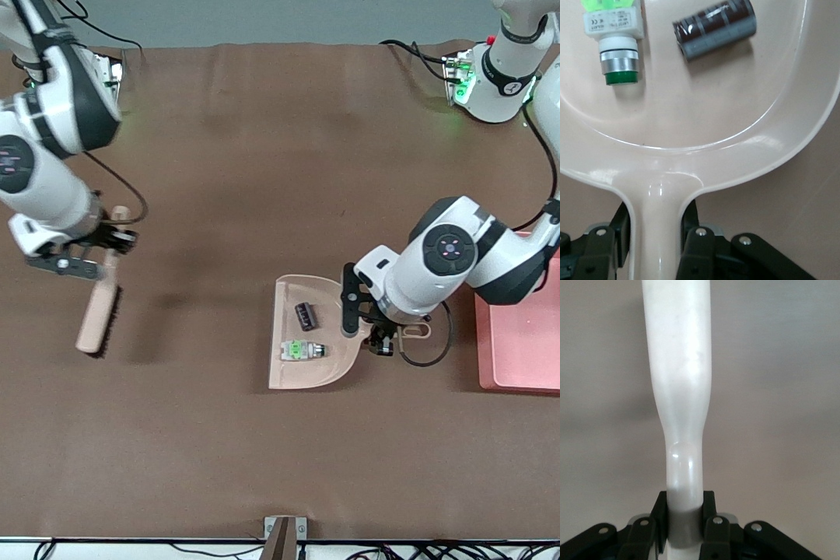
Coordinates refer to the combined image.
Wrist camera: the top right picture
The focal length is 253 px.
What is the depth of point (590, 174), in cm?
16.0
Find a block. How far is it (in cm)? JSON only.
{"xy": [612, 26], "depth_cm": 19.6}
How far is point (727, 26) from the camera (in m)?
0.192
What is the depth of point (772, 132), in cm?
18.9
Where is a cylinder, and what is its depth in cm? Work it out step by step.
Position in the image: (714, 26)
Edge pixels: (677, 42), (753, 11)
Span in pixels = √((753 - 677)² + (42 - 11)²) = 82 px
Physical span ≈ 6.2 cm
Distance = focal length × physical span / span in pixels = 253 × 6.2 / 82 = 19.1 cm
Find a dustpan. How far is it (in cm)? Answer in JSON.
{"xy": [665, 131], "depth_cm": 22.4}
